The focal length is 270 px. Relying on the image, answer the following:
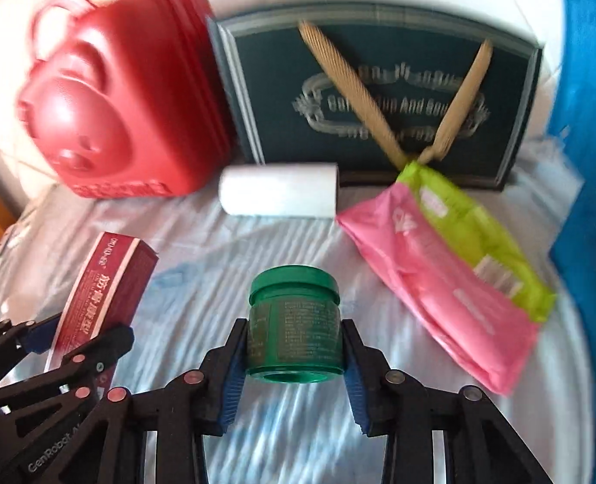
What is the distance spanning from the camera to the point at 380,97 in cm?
18.0

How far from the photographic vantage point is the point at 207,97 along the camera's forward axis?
20.5 cm

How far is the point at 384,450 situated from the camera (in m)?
0.111

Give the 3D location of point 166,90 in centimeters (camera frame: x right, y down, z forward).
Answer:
(-10.3, -12.3, 16.8)

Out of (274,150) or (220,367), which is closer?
(220,367)

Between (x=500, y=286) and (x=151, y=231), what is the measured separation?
323mm

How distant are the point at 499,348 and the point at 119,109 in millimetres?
327

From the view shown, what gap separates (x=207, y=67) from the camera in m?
0.188

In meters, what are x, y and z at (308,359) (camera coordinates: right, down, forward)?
(0.004, 0.041, 0.086)

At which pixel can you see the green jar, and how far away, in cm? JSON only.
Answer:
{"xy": [293, 324], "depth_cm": 9.5}

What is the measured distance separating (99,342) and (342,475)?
0.147 m

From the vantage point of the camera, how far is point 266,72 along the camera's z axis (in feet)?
0.569

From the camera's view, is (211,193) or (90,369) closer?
(90,369)

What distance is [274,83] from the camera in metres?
0.181

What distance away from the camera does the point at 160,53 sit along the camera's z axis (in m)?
0.147

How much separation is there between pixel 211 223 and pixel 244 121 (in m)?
0.100

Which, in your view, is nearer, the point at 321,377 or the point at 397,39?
the point at 321,377

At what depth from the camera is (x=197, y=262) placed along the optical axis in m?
0.217
